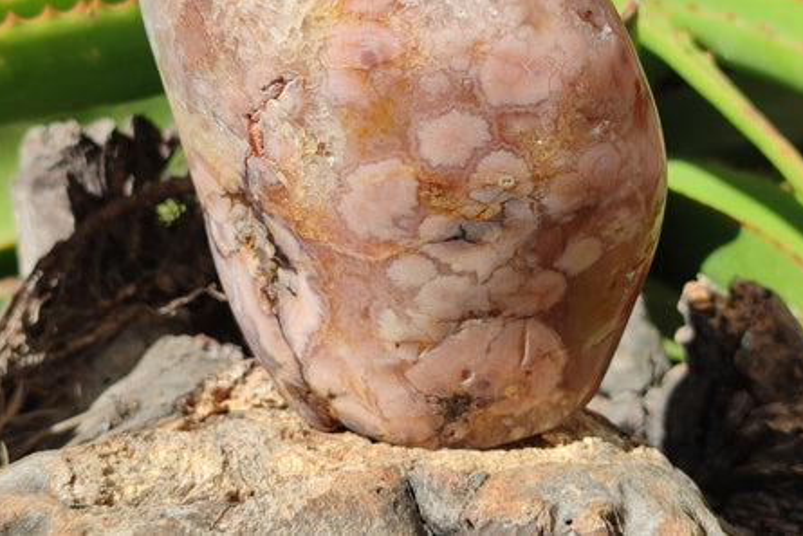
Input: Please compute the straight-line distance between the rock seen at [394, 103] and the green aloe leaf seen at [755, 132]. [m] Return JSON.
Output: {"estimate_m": 0.090}
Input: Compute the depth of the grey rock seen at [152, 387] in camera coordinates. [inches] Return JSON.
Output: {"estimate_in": 16.4}
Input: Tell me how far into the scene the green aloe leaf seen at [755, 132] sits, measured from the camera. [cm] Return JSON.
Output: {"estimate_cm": 39.8}
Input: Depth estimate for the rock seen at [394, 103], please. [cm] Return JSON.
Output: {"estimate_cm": 34.9}
